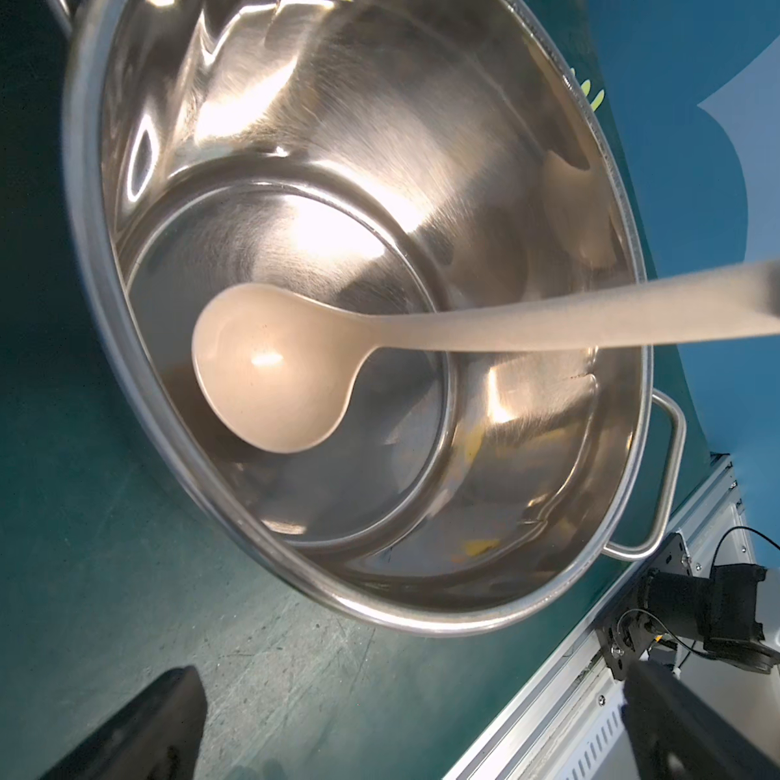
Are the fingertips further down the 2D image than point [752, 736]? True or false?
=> false
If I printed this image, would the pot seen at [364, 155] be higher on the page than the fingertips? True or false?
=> true
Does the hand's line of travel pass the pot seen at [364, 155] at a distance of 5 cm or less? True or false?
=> false
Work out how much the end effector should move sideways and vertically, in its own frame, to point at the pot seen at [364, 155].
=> 3.3 cm to the left, 9.9 cm up
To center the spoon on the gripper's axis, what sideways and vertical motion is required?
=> 6.7 cm to the left, 1.5 cm up
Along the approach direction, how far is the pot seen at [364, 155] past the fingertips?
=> 26.2 cm
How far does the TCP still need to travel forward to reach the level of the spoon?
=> 14.6 cm
